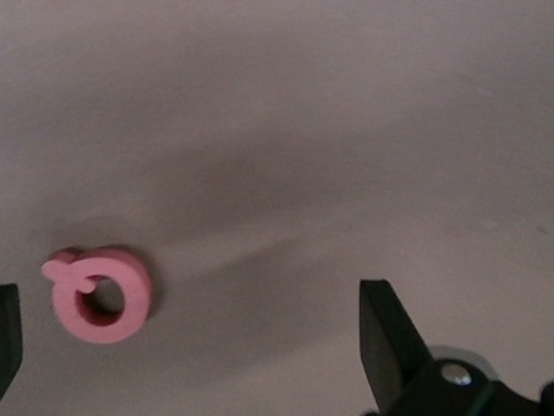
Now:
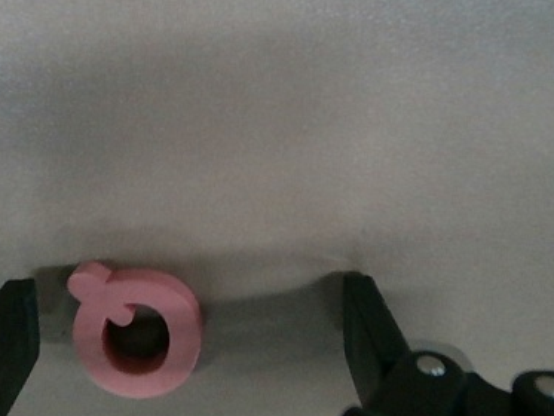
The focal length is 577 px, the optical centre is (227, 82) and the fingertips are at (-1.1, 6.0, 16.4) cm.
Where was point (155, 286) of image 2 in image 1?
[111, 261]
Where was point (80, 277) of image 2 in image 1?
[51, 263]
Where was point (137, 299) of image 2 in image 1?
[98, 271]
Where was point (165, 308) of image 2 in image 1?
[120, 277]
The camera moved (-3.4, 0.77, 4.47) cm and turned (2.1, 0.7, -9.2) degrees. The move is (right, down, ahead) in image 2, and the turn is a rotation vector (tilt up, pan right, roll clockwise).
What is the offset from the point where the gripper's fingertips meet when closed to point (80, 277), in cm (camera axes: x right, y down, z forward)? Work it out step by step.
Match in image 1: (51, 263)
Lens distortion: small
With the camera's turn undone = (51, 263) rotated by (-2.1, -0.7, 9.2) degrees = (12, 256)
Disparity in x = 12 - 80 = -68 px
Pixels from centre = 12 - 227 = -215 px
Depth = (focal length * move right - pixels from centre * move ahead) / disparity = (577 * (-3.4) - (-215) * 4.47) / (-68) = (-1961.8 - (-961.05)) / (-68) = -1000.75 / (-68) = 14.7 cm
Right of the camera = (x - centre x) * depth / focal length = (80 - 227) * 14.7 / 577 = -3.7 cm
Down from the camera = (y - centre y) * depth / focal length = (277 - 82) * 14.7 / 577 = 5.0 cm
Offset = (right, down, depth) - fingertips = (-3.7, 5.0, 14.7) - (-1.1, 6.0, 16.4) = (-2.6, -1.0, -1.7) cm
Is that point where the fingertips would close? maybe
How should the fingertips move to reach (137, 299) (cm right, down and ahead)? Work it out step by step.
Match in image 1: (98, 271)
Lens distortion: small
With the camera's turn undone = (98, 271) rotated by (-2.1, -0.7, 9.2) degrees = (58, 271)
Disparity in x = 58 - 137 = -79 px
Pixels from centre = 58 - 227 = -169 px
Depth = (focal length * move right - pixels from centre * move ahead) / disparity = (577 * (-3.4) - (-169) * 4.47) / (-79) = (-1961.8 - (-755.43)) / (-79) = -1206.37 / (-79) = 15.3 cm
Right of the camera = (x - centre x) * depth / focal length = (137 - 227) * 15.3 / 577 = -2.4 cm
Down from the camera = (y - centre y) * depth / focal length = (299 - 82) * 15.3 / 577 = 5.8 cm
Offset = (right, down, depth) - fingertips = (-2.4, 5.8, 15.3) - (-1.1, 6.0, 16.4) = (-1.3, -0.2, -1.1) cm
Is that point where the fingertips would close? yes
